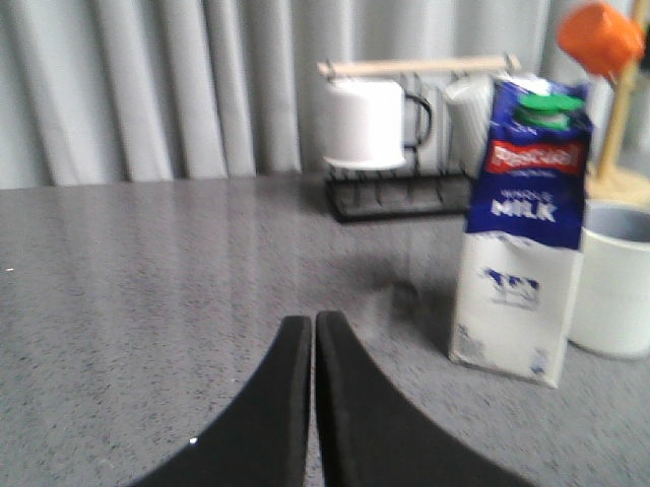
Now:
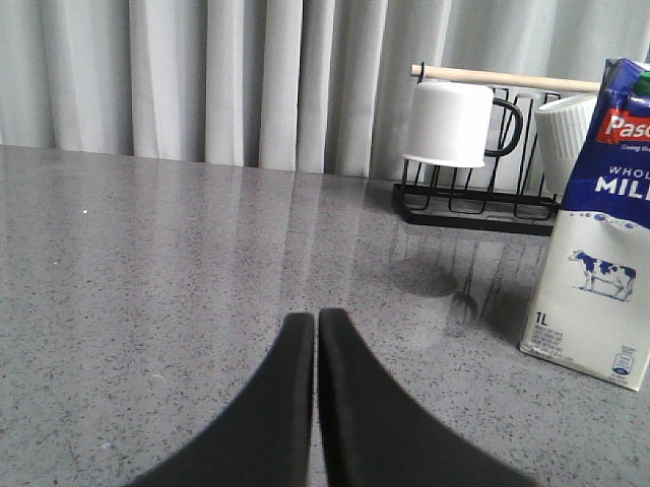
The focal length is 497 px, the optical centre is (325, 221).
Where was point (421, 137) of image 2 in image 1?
[341, 143]
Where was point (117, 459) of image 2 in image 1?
out of view
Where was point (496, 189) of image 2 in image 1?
[421, 171]
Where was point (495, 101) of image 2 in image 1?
[406, 95]
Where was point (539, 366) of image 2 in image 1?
[467, 375]
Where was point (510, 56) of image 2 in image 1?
[418, 34]
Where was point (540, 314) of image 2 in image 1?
[462, 326]
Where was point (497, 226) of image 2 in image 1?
[425, 215]
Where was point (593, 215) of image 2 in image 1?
[495, 236]
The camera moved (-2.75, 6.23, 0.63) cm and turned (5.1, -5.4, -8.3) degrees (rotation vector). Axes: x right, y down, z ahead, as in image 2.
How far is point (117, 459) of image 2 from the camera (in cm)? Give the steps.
In image 1: out of view, so can't triangulate
Depth: about 24.1 cm
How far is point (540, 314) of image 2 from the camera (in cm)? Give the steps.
In image 1: (462, 326)
Lens distortion: small
Without the rotation = (462, 326) rotated by (-5.1, 5.4, 8.3) degrees = (497, 401)
Disparity in y = 401 - 314 = 87 px
Pixels from centre = 401 - 221 = 180 px
Depth = (focal length * move down - pixels from centre * move ahead) / disparity = (497 * 6.23 - 180 * 0.63) / 87 = (3096.31 - 113.4) / 87 = 2982.91 / 87 = 34.3 cm
